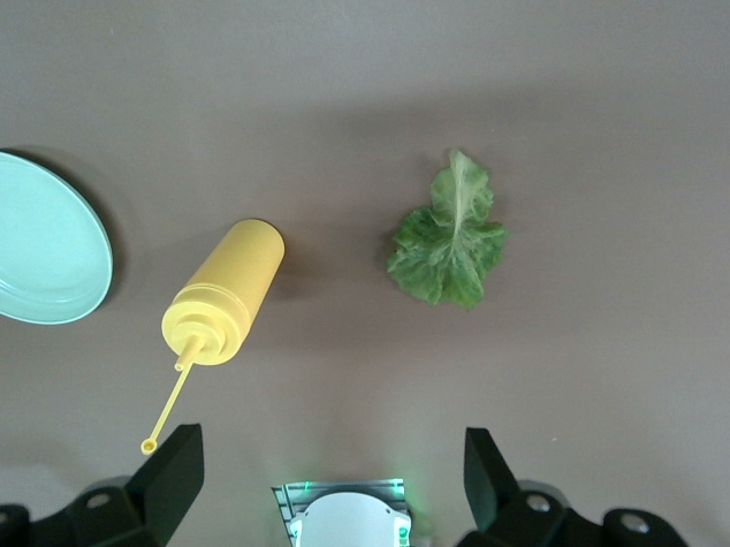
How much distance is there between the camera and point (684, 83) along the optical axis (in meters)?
0.389

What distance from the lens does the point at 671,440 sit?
0.595 meters

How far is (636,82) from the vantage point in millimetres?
390

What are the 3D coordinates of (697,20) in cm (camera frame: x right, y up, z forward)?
(27.6, 21.1, 36.7)

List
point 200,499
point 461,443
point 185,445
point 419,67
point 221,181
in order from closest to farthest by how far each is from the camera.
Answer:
point 185,445
point 419,67
point 221,181
point 461,443
point 200,499

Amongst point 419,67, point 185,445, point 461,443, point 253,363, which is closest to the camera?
point 185,445

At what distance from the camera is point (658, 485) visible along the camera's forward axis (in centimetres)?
63.7

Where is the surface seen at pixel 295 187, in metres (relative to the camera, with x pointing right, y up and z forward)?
(-0.070, 0.087, 0.449)

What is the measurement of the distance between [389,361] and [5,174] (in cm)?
45.6

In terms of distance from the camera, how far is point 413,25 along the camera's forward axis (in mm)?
378

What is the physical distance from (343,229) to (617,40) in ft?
0.978

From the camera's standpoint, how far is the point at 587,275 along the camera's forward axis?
18.99 inches

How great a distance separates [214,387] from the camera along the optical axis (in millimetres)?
582

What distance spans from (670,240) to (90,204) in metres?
0.609

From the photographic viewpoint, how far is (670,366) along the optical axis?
536 millimetres

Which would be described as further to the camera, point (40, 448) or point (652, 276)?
point (40, 448)

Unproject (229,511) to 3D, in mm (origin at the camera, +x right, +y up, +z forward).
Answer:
(-216, -381, 706)

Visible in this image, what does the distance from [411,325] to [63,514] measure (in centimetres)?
43.8

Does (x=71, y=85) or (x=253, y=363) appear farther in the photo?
(x=253, y=363)

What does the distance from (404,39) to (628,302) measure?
0.369 metres

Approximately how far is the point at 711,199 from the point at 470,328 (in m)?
0.274

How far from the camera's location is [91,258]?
48.8 cm
